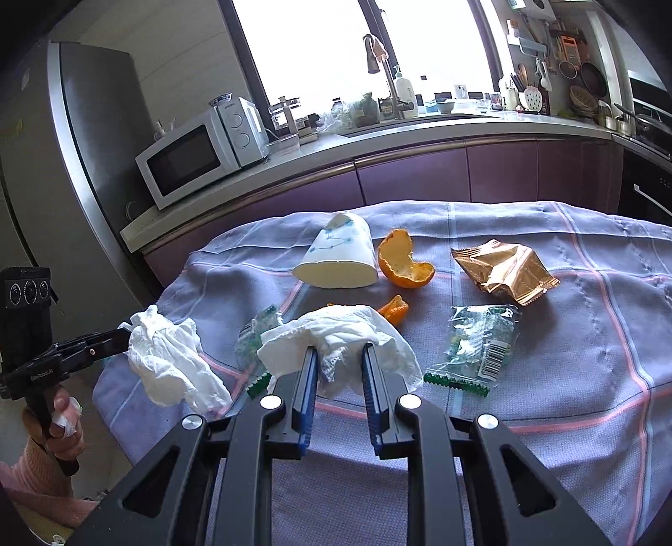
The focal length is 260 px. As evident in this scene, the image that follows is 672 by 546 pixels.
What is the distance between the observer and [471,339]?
0.160 meters

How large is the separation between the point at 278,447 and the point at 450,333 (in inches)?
6.59

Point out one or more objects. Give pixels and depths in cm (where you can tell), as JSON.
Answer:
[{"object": "fridge", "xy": [84, 147]}, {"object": "tipped paper cup", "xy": [340, 261], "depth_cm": 24.8}, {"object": "gold wrapper", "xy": [504, 271], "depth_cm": 19.8}, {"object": "microwave", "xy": [189, 164], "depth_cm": 71.5}, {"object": "purple-fronted counter", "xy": [420, 168], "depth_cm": 64.0}, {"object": "smaller peel", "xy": [395, 311], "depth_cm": 20.3}]

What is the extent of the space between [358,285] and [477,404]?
165 mm

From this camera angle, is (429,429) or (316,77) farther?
(316,77)

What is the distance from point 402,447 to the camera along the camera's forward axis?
0.062 metres

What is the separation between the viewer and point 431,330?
0.200 m

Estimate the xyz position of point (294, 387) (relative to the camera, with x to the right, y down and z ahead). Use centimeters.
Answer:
(-1.6, 3.5, 8.8)

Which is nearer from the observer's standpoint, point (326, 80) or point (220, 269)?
point (220, 269)

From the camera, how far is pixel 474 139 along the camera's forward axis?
596 mm

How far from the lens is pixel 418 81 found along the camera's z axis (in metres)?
0.874

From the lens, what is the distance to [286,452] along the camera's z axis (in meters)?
0.064

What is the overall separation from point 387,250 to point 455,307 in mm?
92

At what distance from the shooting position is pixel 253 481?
1.79 inches

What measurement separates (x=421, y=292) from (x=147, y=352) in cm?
23.3

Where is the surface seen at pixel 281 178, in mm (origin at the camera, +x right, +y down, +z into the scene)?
(-148, -295, 620)

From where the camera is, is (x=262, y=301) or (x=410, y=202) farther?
(x=410, y=202)

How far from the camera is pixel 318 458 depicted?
143 mm
